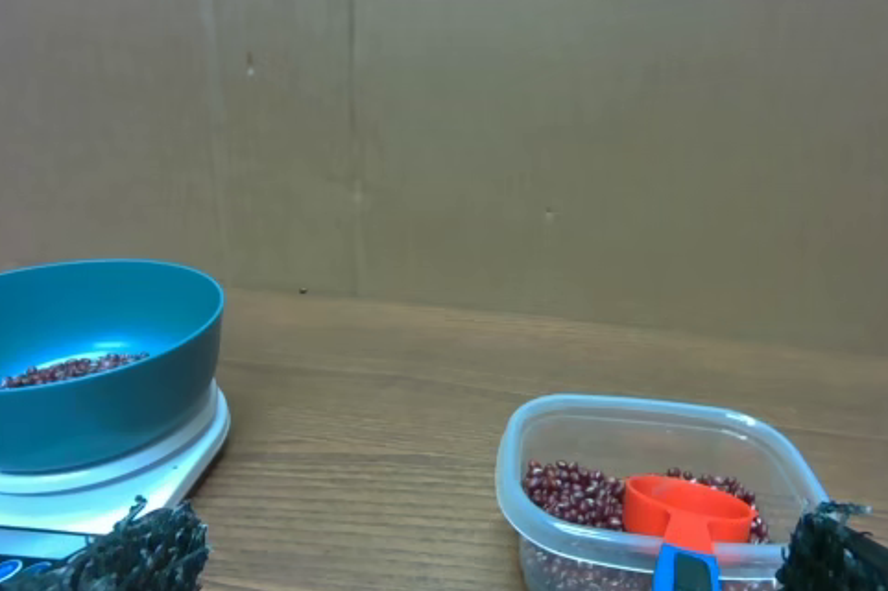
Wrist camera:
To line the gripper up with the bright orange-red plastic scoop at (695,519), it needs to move 86 mm to the right.
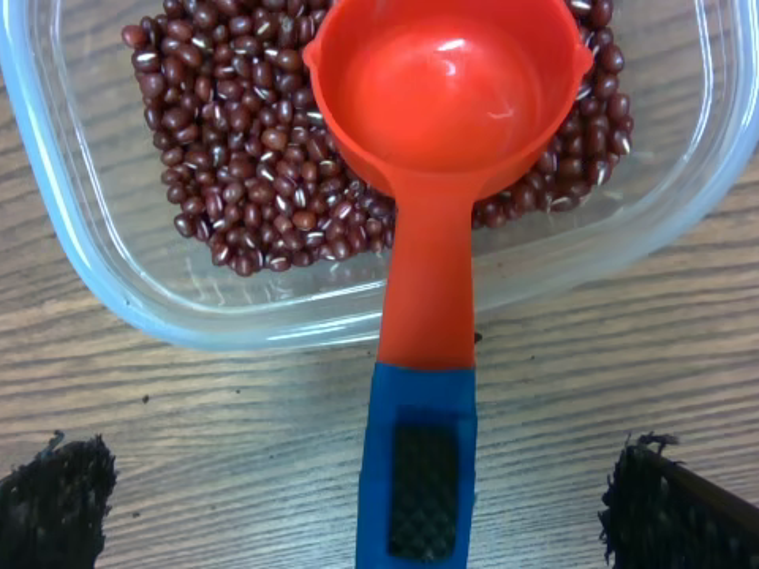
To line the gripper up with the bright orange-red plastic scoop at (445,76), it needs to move 22 mm to the right.
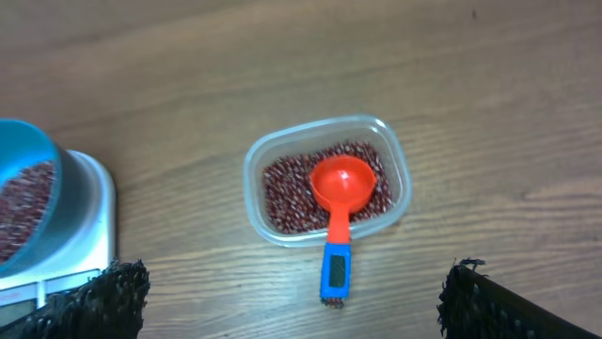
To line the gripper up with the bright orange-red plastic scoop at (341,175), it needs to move 46 mm to the right.
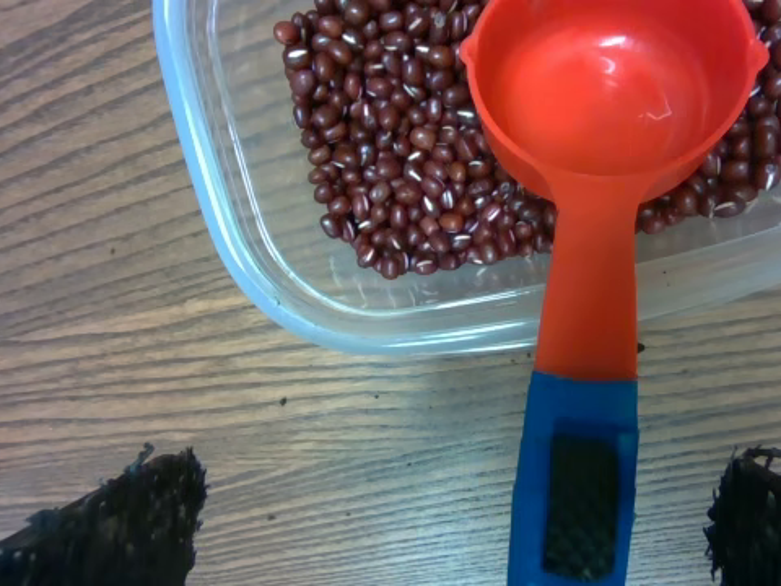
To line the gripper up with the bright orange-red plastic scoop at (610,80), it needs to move 38 mm to the right.
